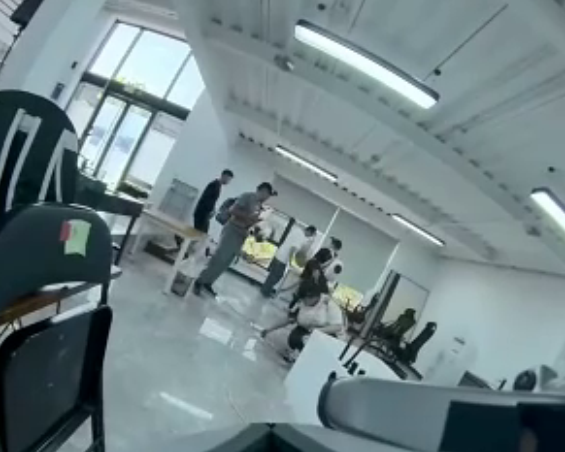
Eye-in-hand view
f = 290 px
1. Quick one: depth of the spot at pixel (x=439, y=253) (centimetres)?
roughly 534.8 centimetres
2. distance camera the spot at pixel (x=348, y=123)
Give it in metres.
roughly 3.918 metres
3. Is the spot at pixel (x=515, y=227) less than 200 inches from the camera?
yes
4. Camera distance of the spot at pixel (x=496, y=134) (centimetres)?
roughly 247.4 centimetres
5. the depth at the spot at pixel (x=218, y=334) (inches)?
roughly 108.1 inches
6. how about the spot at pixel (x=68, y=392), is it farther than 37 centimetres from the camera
yes
